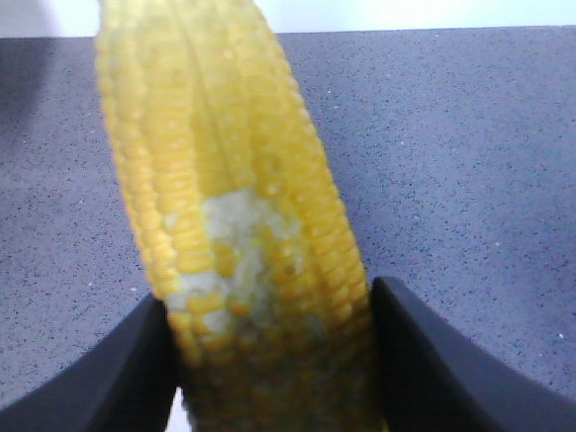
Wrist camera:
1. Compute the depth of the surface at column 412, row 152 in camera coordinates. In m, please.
0.47 m
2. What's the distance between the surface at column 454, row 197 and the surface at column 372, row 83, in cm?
15 cm
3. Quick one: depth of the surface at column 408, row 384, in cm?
10 cm
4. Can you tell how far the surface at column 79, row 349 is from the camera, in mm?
409 mm
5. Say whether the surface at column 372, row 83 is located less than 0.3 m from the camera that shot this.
No
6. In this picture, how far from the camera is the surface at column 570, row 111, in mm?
477 mm
